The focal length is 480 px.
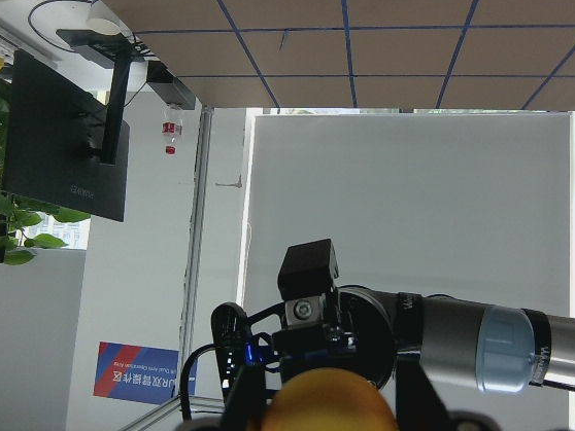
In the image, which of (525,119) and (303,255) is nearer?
(303,255)

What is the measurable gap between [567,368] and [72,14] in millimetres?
1225

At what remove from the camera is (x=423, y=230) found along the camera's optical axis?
95.72 inches

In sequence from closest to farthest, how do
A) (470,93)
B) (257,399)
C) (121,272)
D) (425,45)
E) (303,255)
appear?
(257,399) → (303,255) → (425,45) → (470,93) → (121,272)

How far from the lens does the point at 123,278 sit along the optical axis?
2.596 metres

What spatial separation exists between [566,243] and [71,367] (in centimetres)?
264.9

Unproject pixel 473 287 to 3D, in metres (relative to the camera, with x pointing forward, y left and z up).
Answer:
(2.353, -0.920, -0.357)

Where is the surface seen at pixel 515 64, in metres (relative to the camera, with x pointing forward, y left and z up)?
(1.089, -0.522, 0.347)

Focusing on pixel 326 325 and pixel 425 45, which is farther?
pixel 425 45

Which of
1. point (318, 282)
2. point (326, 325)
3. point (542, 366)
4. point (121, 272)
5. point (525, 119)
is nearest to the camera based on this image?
point (326, 325)

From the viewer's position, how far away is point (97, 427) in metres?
2.524

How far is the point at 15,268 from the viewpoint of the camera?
2.784 meters

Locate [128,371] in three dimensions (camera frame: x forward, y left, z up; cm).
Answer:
(252.6, 83.8, -82.6)

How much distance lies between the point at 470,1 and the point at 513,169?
5.621 ft

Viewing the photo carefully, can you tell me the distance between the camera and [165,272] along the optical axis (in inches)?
100.65

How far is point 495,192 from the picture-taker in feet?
7.811

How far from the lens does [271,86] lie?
1.306m

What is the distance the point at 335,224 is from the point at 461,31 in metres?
1.617

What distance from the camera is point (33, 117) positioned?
106.7 centimetres

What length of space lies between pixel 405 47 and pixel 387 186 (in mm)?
1482

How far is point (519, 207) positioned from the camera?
2349 millimetres
